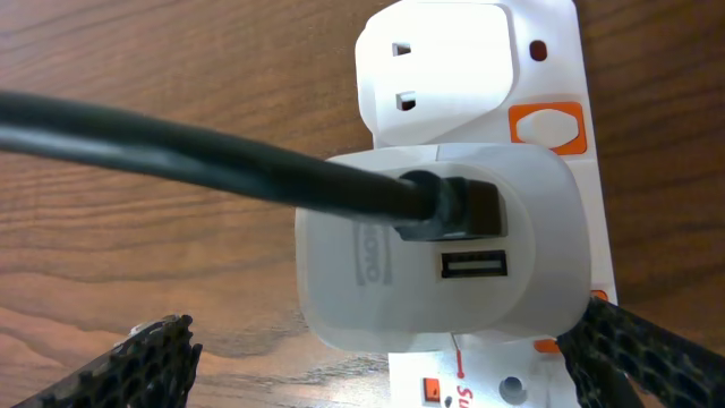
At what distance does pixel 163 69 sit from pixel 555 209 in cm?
19.9

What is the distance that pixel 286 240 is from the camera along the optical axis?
0.527ft

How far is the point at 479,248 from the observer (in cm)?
7.6

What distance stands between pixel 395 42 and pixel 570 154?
0.063 meters

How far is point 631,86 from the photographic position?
121 mm

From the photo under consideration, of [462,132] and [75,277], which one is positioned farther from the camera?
[75,277]

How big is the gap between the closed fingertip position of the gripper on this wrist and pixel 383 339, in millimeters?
13

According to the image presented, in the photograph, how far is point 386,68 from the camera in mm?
118

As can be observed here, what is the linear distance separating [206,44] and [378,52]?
4.33 inches

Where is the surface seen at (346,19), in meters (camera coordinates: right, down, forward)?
(-0.006, -0.079, 0.158)

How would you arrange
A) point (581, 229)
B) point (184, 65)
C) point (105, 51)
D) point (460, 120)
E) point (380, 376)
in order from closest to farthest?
1. point (581, 229)
2. point (460, 120)
3. point (380, 376)
4. point (184, 65)
5. point (105, 51)

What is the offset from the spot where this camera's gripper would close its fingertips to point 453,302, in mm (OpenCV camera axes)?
(20, -14, -17)

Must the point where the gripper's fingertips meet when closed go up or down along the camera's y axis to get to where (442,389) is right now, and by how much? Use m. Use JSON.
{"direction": "down", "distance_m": 0.021}

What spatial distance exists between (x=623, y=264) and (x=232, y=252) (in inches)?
6.02

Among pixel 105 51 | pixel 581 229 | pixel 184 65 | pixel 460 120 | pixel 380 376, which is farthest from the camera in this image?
pixel 105 51

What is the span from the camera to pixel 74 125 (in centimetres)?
3.1

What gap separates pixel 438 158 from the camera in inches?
3.28

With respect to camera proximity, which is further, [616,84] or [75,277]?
[75,277]

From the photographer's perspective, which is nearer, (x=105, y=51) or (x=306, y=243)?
(x=306, y=243)

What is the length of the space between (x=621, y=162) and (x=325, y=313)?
0.351ft

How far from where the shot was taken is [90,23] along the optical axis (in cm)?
21.6

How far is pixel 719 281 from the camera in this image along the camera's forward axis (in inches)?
4.29

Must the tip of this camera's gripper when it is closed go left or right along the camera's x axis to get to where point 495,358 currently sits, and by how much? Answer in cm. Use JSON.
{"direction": "right", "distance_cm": 3.9}

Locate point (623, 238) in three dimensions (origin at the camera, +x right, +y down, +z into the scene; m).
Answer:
(0.086, 0.012, 0.118)

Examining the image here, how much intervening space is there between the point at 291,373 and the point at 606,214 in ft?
0.440

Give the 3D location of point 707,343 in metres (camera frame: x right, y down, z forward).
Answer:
(0.104, 0.042, 0.109)

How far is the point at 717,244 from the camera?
110 mm
